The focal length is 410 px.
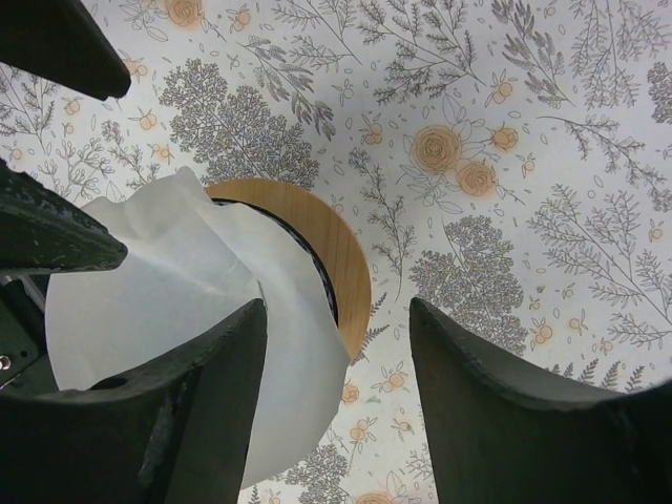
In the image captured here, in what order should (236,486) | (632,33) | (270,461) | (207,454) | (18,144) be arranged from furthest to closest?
(18,144) → (632,33) → (270,461) → (236,486) → (207,454)

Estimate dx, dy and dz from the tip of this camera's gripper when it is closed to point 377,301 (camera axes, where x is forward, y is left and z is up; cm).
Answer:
(20.3, -3.4, -1.9)

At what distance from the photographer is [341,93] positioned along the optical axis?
337 millimetres

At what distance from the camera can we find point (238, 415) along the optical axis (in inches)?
4.27

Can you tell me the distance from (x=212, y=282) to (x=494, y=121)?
0.281m

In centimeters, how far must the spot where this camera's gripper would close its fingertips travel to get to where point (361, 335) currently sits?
6.3

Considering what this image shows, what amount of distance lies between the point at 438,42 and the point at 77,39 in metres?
0.277

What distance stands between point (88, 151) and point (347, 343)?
30.2cm

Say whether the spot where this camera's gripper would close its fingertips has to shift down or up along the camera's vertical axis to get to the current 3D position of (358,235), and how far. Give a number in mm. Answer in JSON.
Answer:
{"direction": "up", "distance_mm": 37}

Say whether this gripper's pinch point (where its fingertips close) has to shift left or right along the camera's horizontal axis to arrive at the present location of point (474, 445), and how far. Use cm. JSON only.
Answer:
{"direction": "right", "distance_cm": 2.7}

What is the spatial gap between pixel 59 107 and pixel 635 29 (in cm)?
47.9

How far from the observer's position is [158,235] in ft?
0.453

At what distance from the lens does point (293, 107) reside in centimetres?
34.1

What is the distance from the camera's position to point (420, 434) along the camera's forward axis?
0.362 metres

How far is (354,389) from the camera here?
36.2cm

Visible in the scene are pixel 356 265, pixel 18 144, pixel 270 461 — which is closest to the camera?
pixel 270 461

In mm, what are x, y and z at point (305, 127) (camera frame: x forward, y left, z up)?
(342, 29, 107)

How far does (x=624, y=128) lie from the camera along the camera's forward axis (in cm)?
32.4

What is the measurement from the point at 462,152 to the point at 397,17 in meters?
0.121

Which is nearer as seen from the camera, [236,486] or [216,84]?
[236,486]

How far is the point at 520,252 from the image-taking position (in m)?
0.340

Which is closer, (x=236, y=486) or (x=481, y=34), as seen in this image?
(x=236, y=486)

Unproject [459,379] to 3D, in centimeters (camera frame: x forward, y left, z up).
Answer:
(8.6, -2.5, -2.6)

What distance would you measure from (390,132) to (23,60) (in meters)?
0.255

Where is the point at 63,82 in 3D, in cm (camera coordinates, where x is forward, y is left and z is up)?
(13.8, 9.4, 5.9)

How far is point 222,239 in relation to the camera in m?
0.132

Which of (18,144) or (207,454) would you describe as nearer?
(207,454)
